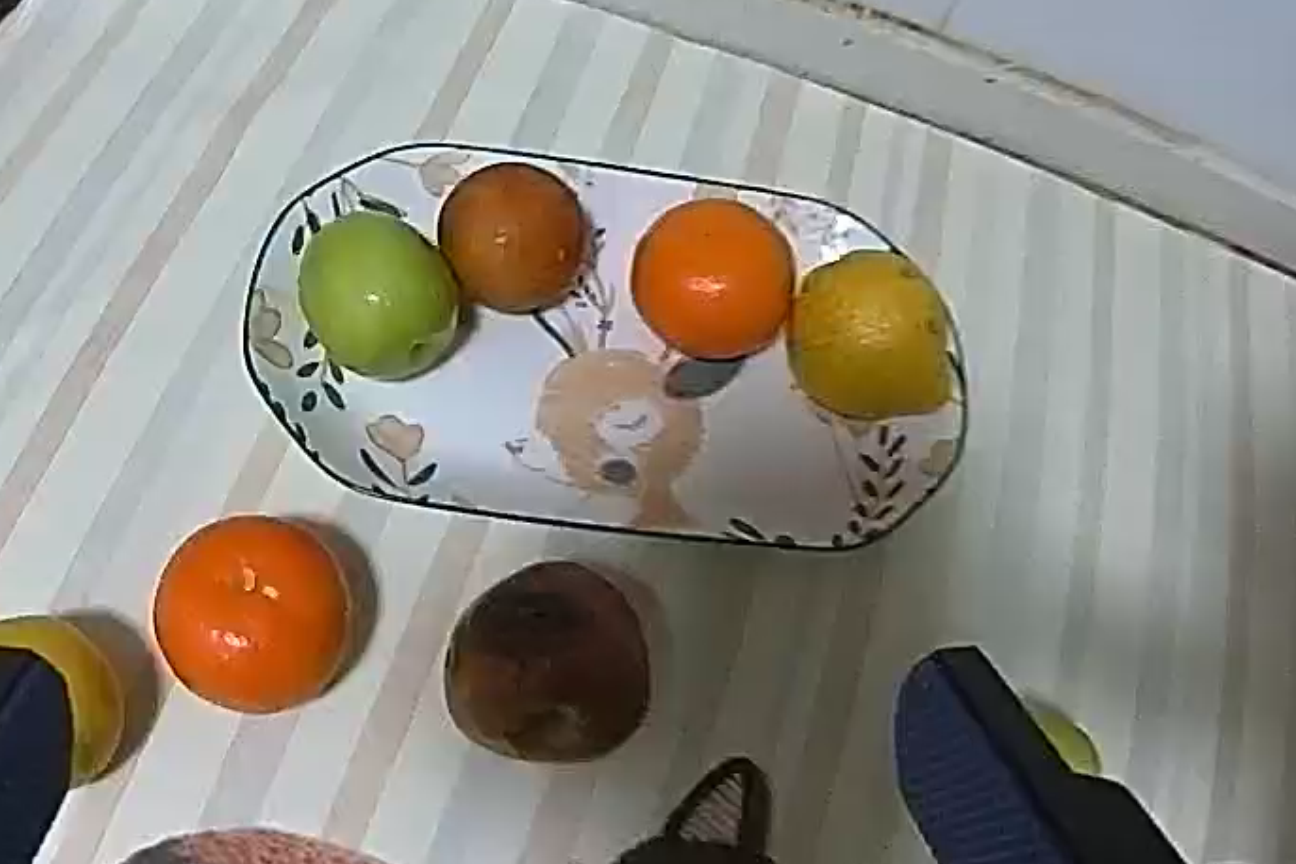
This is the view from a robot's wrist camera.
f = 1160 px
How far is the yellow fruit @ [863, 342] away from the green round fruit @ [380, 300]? About 172 millimetres.
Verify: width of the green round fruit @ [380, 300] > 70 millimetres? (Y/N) N.
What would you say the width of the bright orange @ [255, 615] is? About 62 millimetres.
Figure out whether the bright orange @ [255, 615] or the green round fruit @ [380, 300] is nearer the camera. The bright orange.
